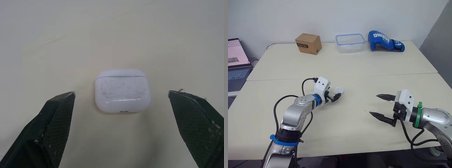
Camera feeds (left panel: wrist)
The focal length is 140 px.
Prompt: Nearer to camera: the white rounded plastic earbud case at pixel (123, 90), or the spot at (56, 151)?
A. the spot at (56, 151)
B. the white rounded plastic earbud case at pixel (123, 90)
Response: A

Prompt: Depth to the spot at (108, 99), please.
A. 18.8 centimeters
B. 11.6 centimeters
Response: B

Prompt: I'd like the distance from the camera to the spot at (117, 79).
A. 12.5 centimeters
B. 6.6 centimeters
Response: A

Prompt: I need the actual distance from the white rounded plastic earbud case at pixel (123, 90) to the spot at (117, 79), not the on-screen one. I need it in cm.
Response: 1.2 centimeters

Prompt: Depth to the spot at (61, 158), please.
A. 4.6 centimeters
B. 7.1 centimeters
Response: B

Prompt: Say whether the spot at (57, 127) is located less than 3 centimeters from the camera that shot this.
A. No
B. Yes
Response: A

